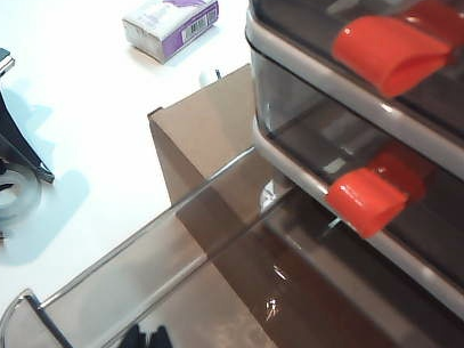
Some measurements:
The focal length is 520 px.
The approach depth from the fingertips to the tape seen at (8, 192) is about 23.6 centimeters.
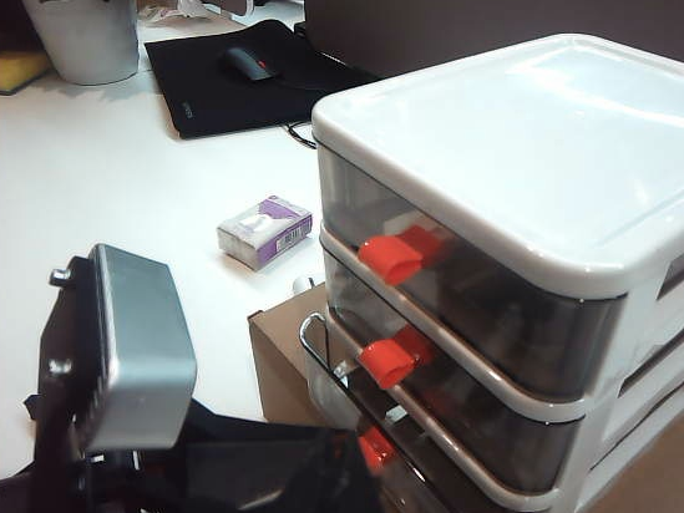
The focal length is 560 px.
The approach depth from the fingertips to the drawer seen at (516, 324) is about 6.7 centimeters.
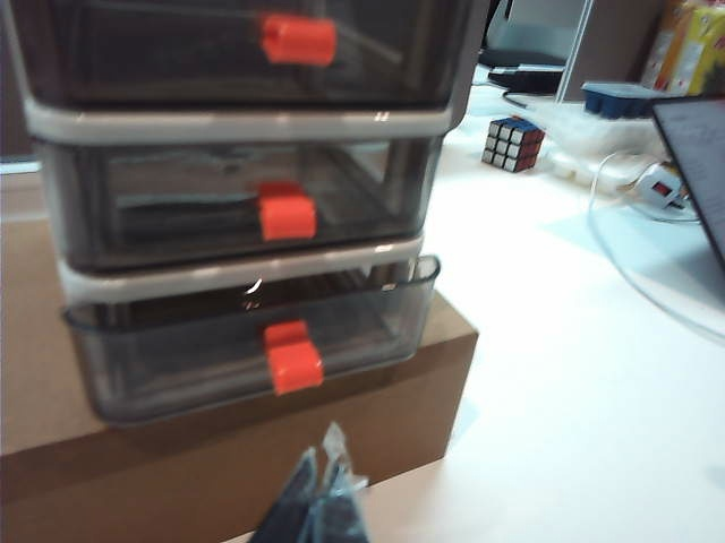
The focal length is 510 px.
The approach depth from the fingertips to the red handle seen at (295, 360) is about 8.0 centimeters.
